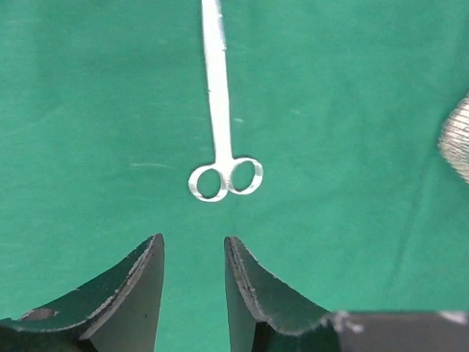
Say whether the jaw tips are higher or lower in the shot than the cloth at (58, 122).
The jaw tips are lower in the shot.
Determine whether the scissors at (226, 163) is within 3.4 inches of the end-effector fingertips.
no
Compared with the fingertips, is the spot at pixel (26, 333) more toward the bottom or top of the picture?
The spot at pixel (26, 333) is nearer the bottom of the picture than the fingertips.
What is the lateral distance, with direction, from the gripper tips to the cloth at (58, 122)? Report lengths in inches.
Around 3.6 inches to the left.
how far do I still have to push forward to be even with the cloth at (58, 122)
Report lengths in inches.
4.2 inches ahead.
